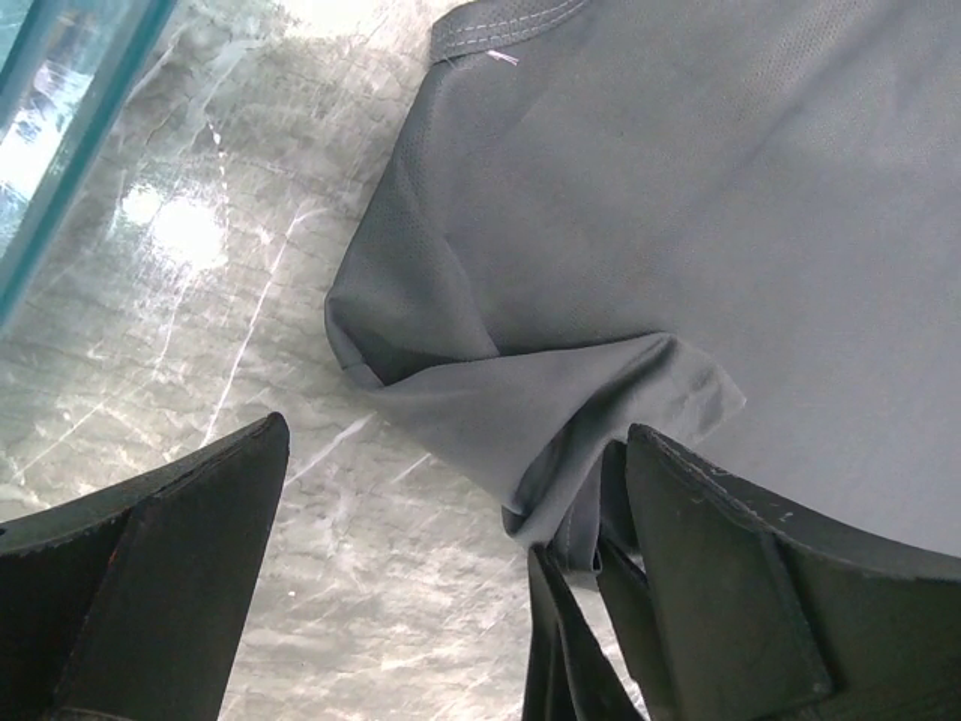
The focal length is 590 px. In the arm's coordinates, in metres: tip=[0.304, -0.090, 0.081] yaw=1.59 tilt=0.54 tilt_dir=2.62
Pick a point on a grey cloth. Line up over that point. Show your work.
Grey cloth: at (622, 194)
Where the gripper would land: (411, 344)
Error right in the picture ~ 0.079 m
Error up in the picture ~ 0.046 m
Picture right, in the arm's axes = (cos(yaw), sin(yaw)) = (cos(1.59), sin(1.59)) = (-0.019, 1.000)
Picture up, in the arm's axes = (-sin(yaw), cos(yaw)) = (-1.000, -0.019)
Move = error right * picture right + error up * picture up = 0.079 * (-0.019, 1.000) + 0.046 * (-1.000, -0.019) = (-0.048, 0.078) m
Target = tip + move = (0.304, -0.090) + (-0.048, 0.078) = (0.256, -0.012) m
Length of the move = sqrt((-0.048)**2 + 0.078**2) = 0.092 m
Lined up to begin with (within 0.02 m)? 0.092 >= 0.02, so no
